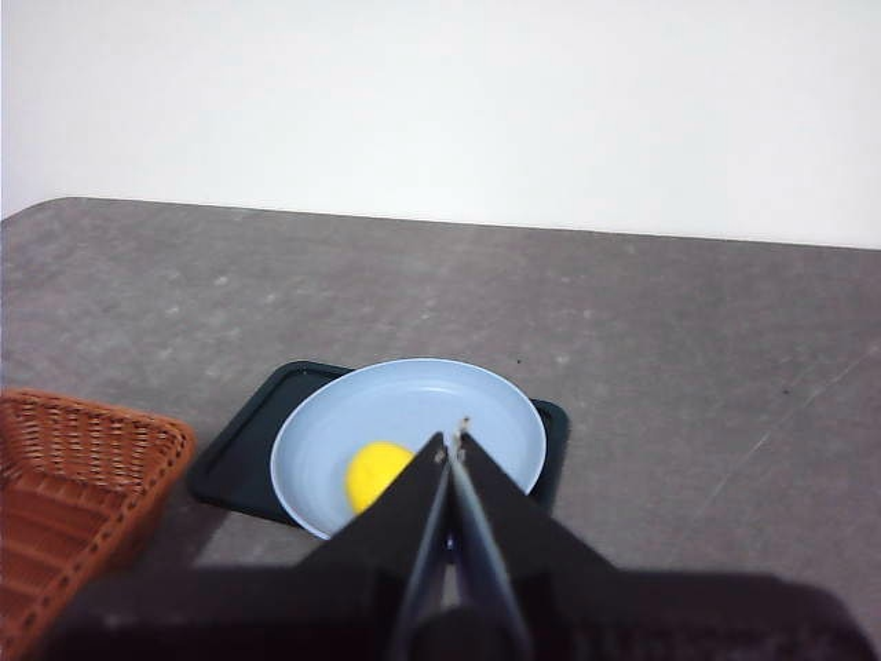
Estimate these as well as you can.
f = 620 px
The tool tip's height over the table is 26.4 centimetres.
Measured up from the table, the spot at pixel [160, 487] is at 5.9 centimetres.
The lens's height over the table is 35.8 centimetres.
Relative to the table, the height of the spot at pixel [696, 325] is 0.0 centimetres.
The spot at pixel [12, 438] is 3.5 centimetres above the table.
